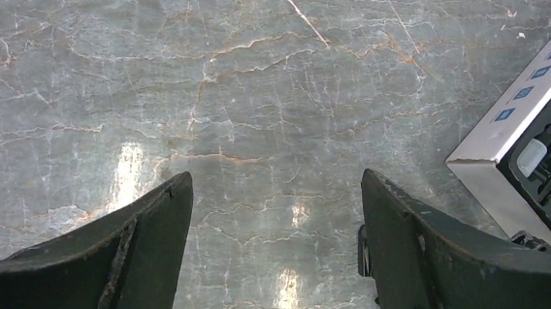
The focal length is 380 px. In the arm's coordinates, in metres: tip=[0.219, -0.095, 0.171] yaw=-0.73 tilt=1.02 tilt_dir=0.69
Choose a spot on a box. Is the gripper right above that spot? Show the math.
Box: pixel (520, 162)
Going straight down, the gripper lands at: (232, 182)
Gap right in the picture ≈ 0.227 m
Gap up in the picture ≈ 0.014 m
Picture right, in the arm's axes = (cos(yaw), sin(yaw)) = (cos(-0.73), sin(-0.73)) = (0.745, -0.667)
Picture up, in the arm's axes = (-sin(yaw), cos(yaw)) = (0.667, 0.745)
Move = gap right * picture right + gap up * picture up = 0.227 * (0.745, -0.667) + 0.014 * (0.667, 0.745) = (0.178, -0.141) m
Goal = tip + move = (0.219, -0.095) + (0.178, -0.141) = (0.397, -0.236) m
Length of the move = sqrt(0.178^2 + (-0.141)^2) = 0.227 m
Lined up (within 0.02 m)? 0.227 >= 0.02, so no
